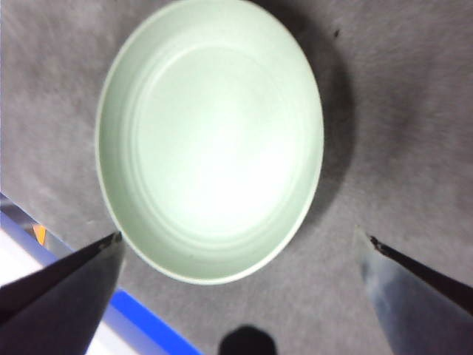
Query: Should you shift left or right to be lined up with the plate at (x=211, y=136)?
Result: Left
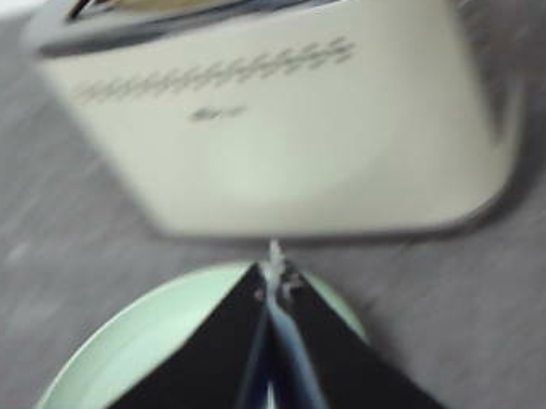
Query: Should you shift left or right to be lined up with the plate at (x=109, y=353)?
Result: Left
